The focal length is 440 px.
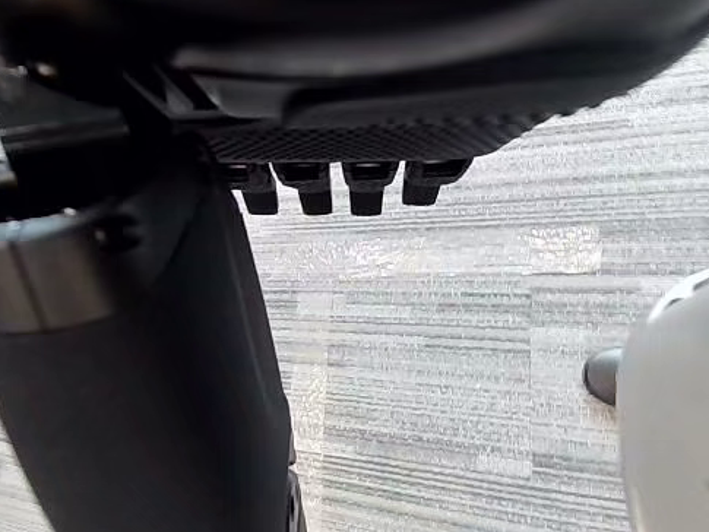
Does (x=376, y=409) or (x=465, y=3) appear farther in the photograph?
(x=376, y=409)

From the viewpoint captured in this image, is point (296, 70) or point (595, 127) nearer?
point (296, 70)

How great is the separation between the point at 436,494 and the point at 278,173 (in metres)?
0.563

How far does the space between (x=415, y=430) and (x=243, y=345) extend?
0.569 meters

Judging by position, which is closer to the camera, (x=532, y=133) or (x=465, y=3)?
(x=465, y=3)

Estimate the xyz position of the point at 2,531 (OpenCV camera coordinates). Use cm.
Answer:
(-61.7, 46.6, 72.1)

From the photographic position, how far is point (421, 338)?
603 millimetres

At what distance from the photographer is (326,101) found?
0.055m

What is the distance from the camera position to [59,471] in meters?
0.049

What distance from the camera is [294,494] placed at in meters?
0.086

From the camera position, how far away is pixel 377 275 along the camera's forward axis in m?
0.635

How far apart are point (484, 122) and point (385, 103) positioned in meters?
0.020

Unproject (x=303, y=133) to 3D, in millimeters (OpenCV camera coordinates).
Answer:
(-8, -21, 70)

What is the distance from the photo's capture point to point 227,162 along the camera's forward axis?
79 mm

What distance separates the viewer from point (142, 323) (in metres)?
0.047

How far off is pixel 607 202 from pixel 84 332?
641 mm

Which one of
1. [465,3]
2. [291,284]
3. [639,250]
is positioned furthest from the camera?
[291,284]

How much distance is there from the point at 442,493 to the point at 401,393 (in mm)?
127

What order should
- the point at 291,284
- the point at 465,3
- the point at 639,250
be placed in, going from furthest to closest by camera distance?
the point at 291,284, the point at 639,250, the point at 465,3

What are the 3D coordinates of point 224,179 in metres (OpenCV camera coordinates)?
(-0.020, -0.013, 0.066)

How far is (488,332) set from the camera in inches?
22.97

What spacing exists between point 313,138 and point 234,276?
1.09 inches

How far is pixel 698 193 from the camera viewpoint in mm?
557
